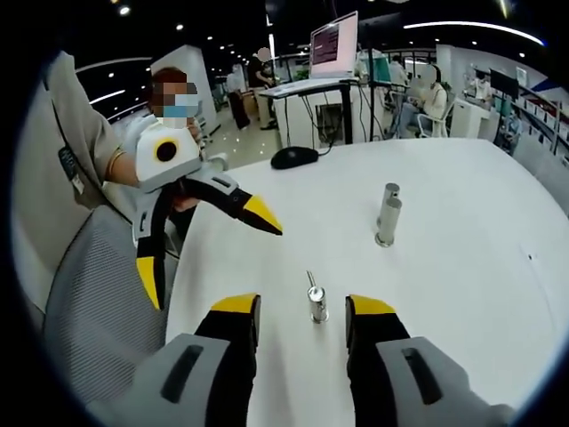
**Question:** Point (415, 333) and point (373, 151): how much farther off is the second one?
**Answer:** 29.1 centimetres.

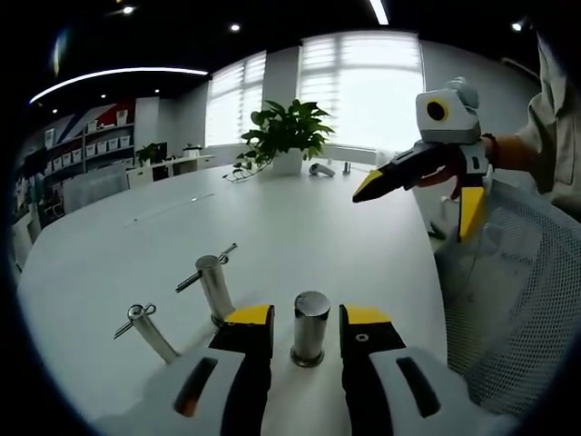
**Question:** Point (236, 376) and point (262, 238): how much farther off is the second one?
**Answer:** 25.0 centimetres.

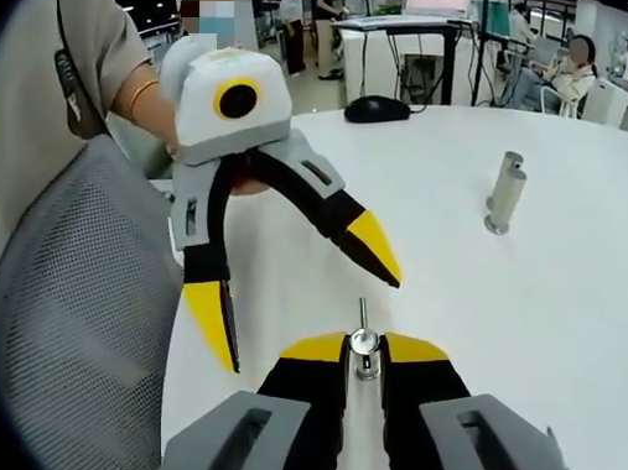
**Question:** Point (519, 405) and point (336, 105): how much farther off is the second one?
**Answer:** 242.9 centimetres.

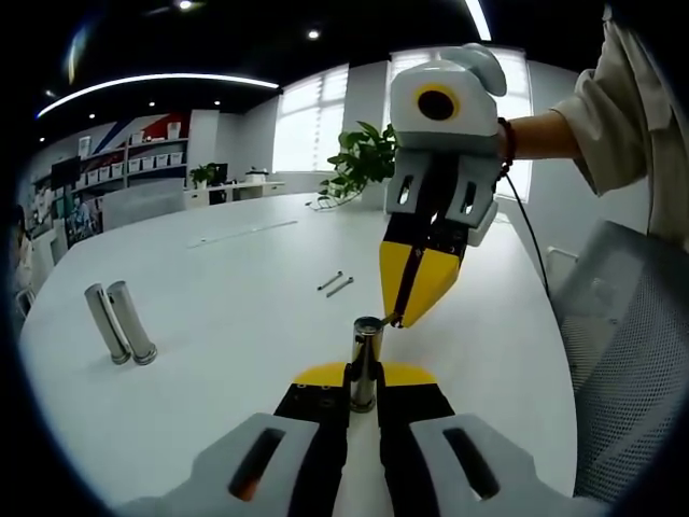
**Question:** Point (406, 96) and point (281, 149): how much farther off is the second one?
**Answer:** 351.9 centimetres.

